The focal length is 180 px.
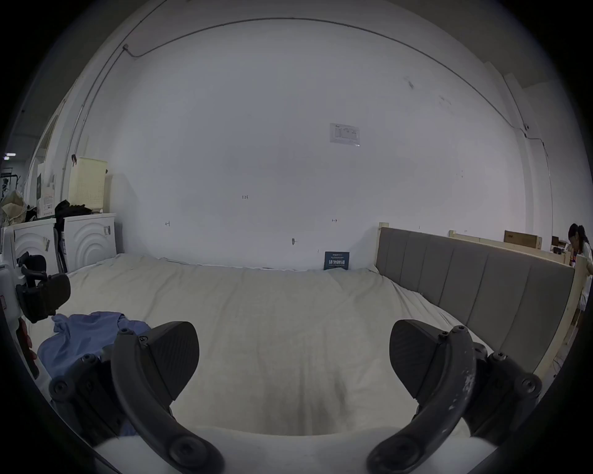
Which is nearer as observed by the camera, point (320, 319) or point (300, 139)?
point (320, 319)

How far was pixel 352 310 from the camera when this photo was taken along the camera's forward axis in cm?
58.3

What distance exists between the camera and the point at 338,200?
45.11 inches

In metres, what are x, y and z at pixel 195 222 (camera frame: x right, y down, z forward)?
(-0.720, -0.108, 1.115)

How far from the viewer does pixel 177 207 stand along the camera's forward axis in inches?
43.08

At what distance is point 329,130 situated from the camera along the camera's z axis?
1082mm

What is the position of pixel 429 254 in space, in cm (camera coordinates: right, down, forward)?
(55.3, 7.2, 59.3)

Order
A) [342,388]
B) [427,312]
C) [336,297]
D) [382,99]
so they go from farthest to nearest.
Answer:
[382,99] → [336,297] → [427,312] → [342,388]

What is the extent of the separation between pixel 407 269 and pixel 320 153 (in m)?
0.900

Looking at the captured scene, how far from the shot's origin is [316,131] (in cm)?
107.9

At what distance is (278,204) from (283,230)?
175 mm

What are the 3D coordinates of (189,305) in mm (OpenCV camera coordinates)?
(-392, 250, 534)

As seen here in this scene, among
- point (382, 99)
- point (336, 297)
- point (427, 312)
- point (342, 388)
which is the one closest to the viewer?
point (342, 388)

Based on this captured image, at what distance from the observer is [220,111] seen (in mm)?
1014

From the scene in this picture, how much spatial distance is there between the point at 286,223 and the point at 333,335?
81.3 cm

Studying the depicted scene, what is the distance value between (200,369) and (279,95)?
60.86 inches

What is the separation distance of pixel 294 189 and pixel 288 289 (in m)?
0.652

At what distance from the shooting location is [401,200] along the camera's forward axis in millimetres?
1162

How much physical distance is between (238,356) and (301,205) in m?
0.953

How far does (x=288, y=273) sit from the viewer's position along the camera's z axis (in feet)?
3.345

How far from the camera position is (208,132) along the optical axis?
1.033 meters

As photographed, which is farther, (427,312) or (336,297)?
(336,297)
